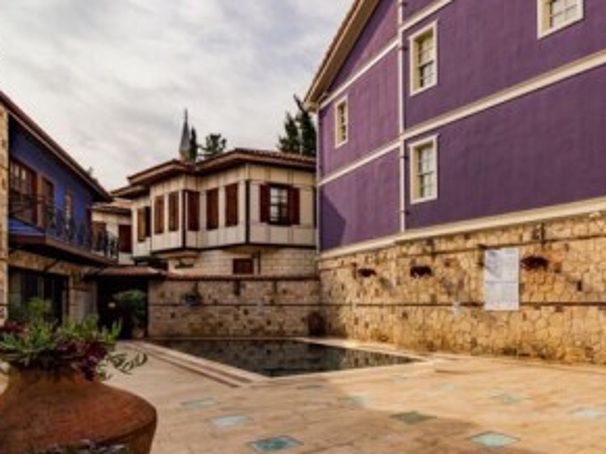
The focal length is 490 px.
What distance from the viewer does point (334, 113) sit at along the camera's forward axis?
63.3ft

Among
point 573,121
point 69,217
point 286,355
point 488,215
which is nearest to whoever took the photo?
point 573,121

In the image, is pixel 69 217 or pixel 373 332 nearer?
pixel 373 332

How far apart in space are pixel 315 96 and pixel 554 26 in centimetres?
1197

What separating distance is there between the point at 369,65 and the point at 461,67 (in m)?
4.86

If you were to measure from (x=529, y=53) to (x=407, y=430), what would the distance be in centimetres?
890

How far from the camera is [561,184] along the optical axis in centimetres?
909

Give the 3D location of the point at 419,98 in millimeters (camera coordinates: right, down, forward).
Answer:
(3279, -3423, 13420)

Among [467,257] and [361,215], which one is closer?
[467,257]

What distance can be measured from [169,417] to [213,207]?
18.2 meters

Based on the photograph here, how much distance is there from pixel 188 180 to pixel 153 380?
1609 centimetres

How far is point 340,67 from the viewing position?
753 inches

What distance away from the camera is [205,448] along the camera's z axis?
462 cm

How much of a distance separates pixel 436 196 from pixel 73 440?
444 inches

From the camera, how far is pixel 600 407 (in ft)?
16.3

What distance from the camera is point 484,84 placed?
1126 cm

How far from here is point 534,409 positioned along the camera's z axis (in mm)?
5107

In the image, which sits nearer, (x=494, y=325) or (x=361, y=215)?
(x=494, y=325)

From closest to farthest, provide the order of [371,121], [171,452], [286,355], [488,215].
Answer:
[171,452] → [488,215] → [286,355] → [371,121]

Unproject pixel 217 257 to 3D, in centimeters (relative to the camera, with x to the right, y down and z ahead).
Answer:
(-340, 151, 2387)

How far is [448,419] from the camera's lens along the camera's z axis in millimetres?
4930

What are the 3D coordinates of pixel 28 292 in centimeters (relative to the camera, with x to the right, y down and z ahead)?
(-768, 215, 1719)

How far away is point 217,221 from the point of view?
2351cm
